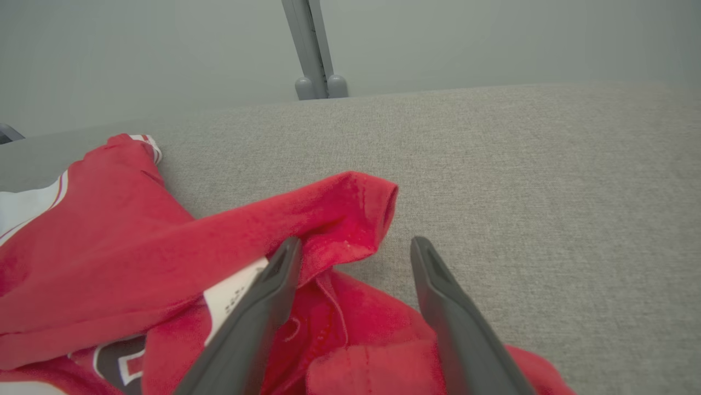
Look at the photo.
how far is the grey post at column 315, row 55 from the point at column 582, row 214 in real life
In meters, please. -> I get 0.548 metres.
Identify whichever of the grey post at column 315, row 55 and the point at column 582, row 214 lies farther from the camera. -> The grey post at column 315, row 55, it's more distant.
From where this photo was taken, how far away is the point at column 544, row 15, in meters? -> The point at column 544, row 15 sits about 0.424 metres away.
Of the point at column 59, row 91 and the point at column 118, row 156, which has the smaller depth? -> the point at column 118, row 156
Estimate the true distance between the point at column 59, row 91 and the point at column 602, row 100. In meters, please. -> Roughly 1.076 metres in a straight line.
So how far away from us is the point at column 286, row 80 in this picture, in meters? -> Approximately 0.580 metres.
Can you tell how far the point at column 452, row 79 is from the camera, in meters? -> I'd estimate 0.532 metres.
